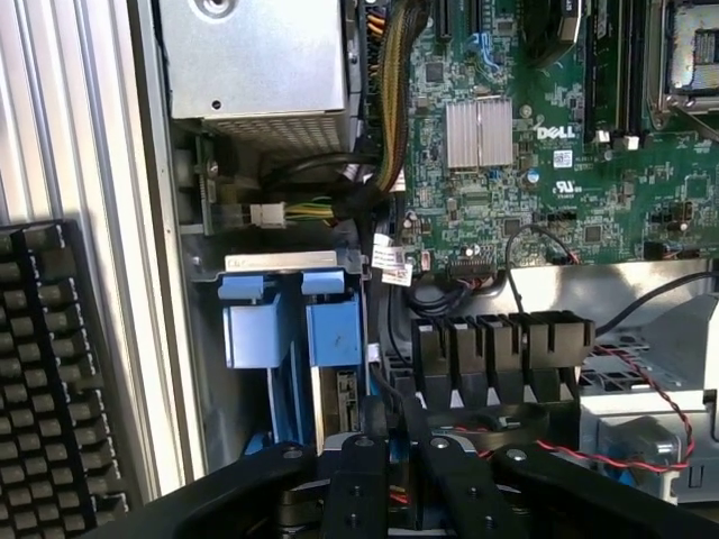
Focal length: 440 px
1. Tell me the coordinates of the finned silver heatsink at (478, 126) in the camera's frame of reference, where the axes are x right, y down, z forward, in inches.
(3.1, -3.9, 11.6)
